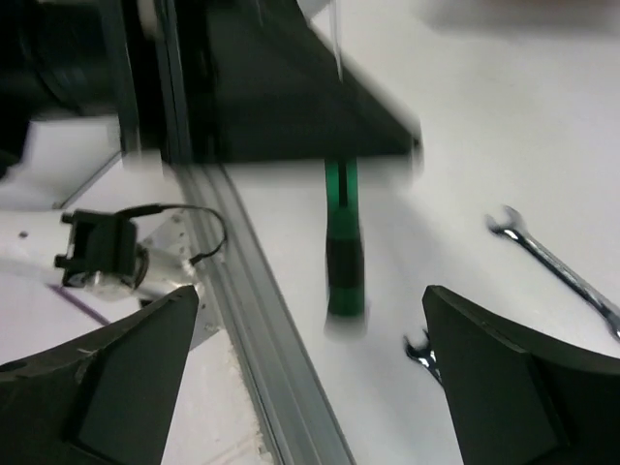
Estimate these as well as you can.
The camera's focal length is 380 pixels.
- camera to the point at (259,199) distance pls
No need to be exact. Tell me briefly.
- About 51 cm from the camera.
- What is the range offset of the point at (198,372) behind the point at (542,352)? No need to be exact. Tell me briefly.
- by 38 cm
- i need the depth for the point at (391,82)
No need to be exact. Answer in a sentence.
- I'd estimate 47 cm.
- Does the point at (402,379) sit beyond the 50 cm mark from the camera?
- No
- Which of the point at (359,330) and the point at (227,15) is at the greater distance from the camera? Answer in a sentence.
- That would be the point at (359,330).
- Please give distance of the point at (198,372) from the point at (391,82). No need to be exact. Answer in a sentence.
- It's about 42 cm.
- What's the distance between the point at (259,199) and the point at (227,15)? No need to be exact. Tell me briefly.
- Approximately 37 cm.
